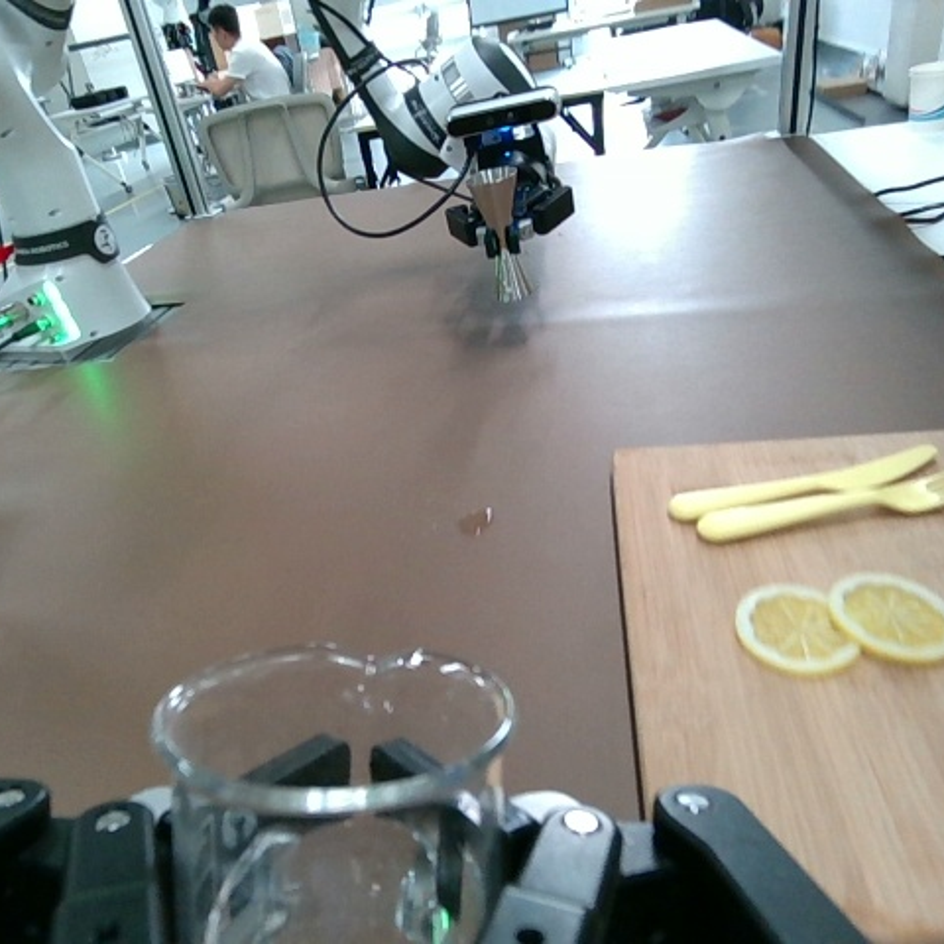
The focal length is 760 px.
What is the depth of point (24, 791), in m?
0.103
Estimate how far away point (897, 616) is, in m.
0.369
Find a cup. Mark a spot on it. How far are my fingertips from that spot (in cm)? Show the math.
Where the fingertips would meet: at (370, 753), depth ≈ 16.4 cm
Cup: at (339, 801), depth ≈ 10.5 cm
Forward = object depth - fingertip depth = 10.5 - 16.4 = -5.9 cm
Right of the fingertips ≈ 0.0 cm
Down from the fingertips ≈ -1.5 cm
Total distance = √(forward² + right² + down²) = √((-5.9)² + 0.0² + (-1.5)²) = 6.1 cm
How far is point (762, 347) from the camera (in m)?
0.672
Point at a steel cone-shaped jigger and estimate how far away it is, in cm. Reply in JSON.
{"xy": [490, 185], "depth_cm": 75.1}
